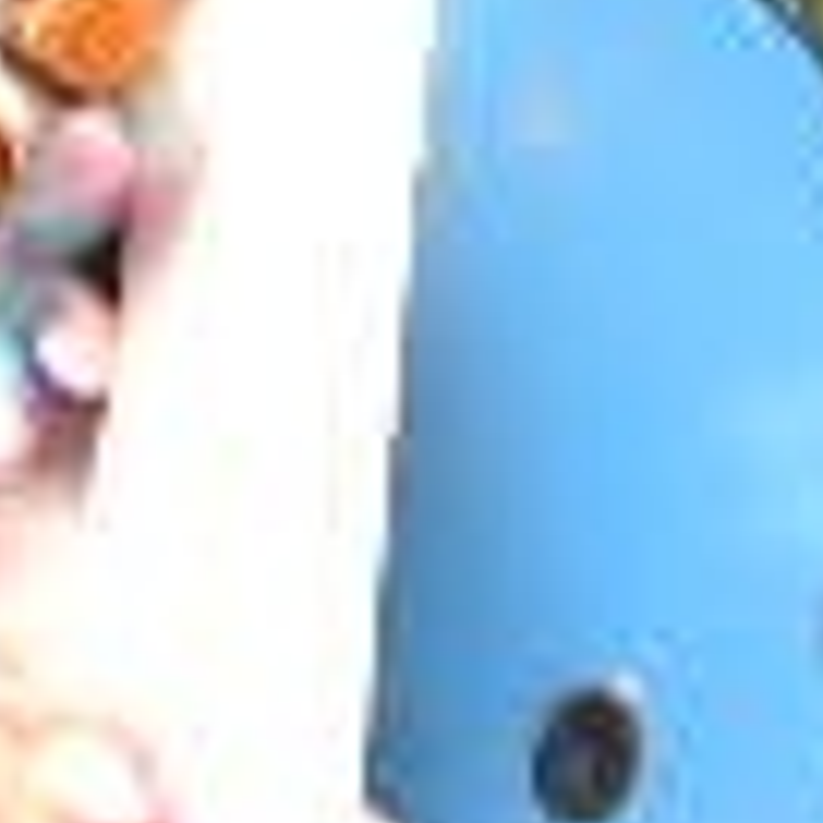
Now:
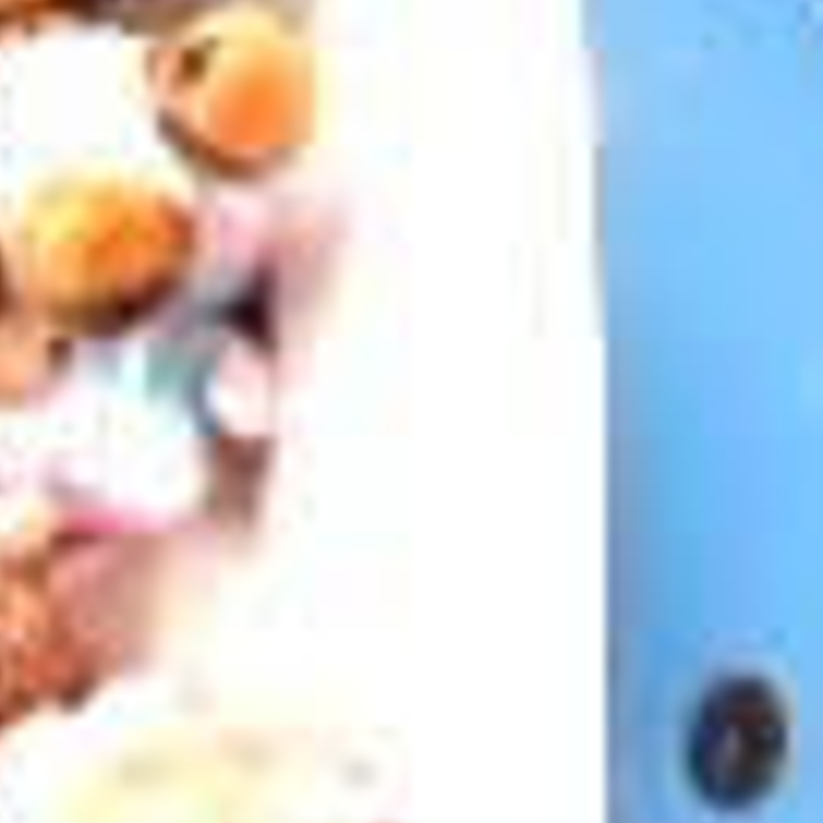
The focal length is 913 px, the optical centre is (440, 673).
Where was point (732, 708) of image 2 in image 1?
[587, 721]
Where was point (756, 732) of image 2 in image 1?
[614, 748]
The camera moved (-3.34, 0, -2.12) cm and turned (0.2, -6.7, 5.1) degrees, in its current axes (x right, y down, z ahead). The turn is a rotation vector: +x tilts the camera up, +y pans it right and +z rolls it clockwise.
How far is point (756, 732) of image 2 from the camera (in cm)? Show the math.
In image 1: (614, 748)
Lens distortion: too large to triangulate
Depth ≈ 44.7 cm
